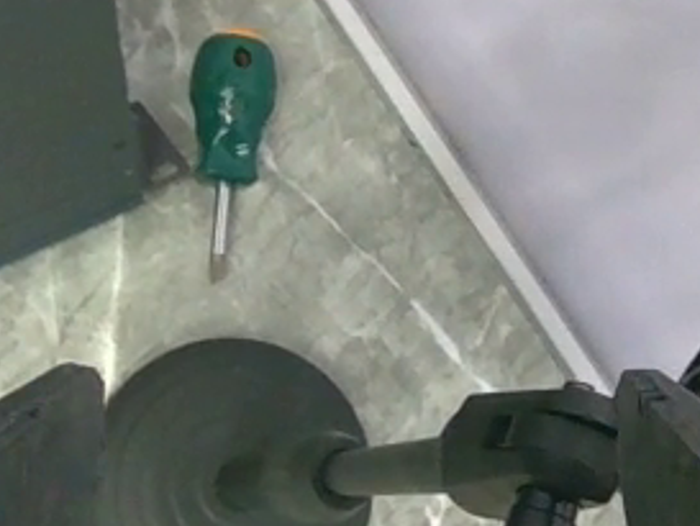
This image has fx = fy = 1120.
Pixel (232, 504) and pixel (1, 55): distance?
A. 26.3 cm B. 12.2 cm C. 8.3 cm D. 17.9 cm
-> D
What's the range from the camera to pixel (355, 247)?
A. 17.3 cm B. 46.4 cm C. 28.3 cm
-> B
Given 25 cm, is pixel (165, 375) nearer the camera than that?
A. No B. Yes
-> A
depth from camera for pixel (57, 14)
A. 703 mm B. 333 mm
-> B
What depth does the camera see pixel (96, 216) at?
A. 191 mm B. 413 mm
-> B
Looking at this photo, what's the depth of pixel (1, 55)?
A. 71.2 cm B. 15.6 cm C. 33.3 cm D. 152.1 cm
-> C
